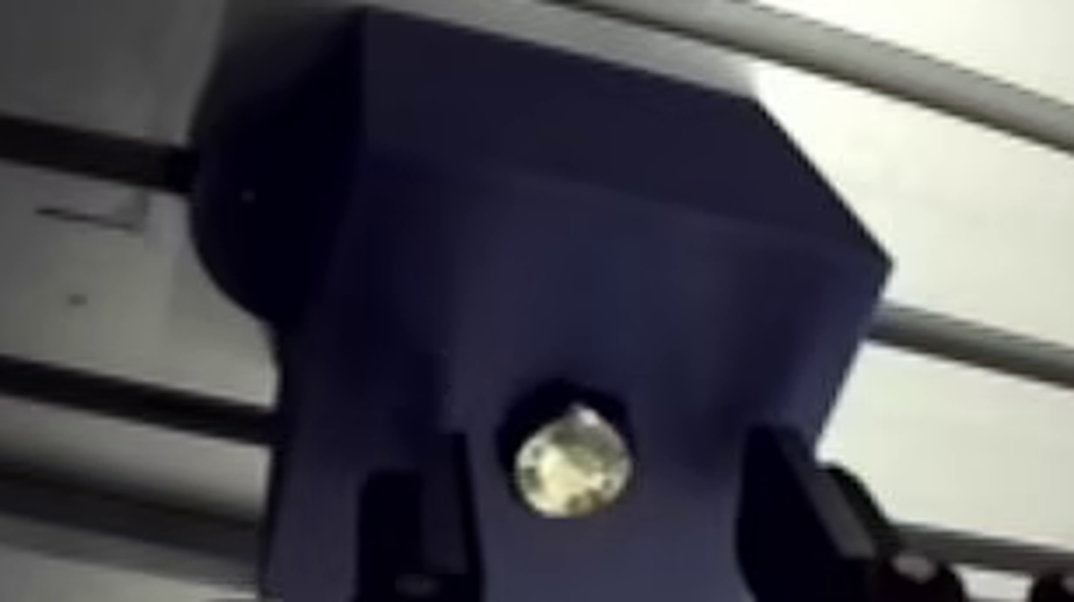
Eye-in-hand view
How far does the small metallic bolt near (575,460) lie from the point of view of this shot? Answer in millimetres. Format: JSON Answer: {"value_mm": 181}
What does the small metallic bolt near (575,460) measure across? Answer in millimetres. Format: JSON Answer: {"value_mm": 16}
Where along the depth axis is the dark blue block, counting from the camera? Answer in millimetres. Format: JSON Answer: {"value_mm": 169}
